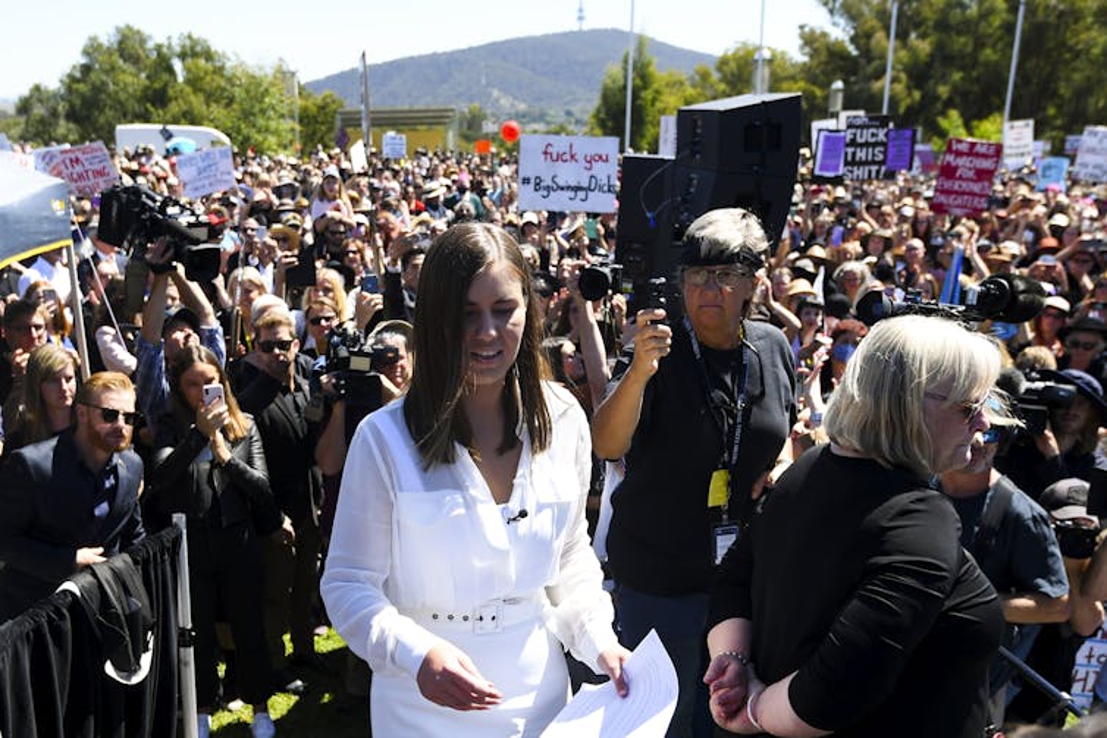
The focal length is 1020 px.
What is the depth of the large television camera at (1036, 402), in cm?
400.8
